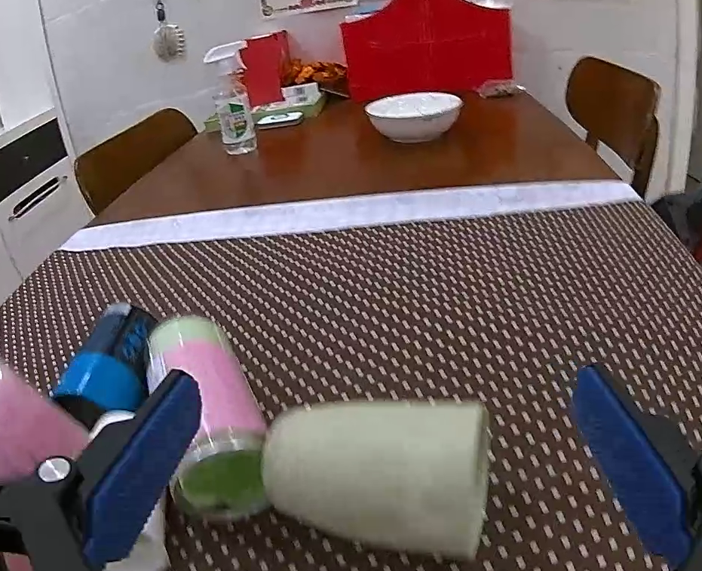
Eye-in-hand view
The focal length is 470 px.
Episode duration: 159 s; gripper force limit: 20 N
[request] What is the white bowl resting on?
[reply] The brown table
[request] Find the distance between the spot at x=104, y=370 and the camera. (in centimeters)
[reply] 29.2 centimetres.
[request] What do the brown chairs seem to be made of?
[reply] Wood
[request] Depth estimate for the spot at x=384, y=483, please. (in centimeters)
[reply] 19.1 centimetres.
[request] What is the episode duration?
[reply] The episode duration is 159 s.
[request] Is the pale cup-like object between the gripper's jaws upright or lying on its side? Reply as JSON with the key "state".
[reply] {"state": "lying on its side"}
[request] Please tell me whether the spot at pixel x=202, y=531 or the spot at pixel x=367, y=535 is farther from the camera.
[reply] The spot at pixel x=202, y=531.
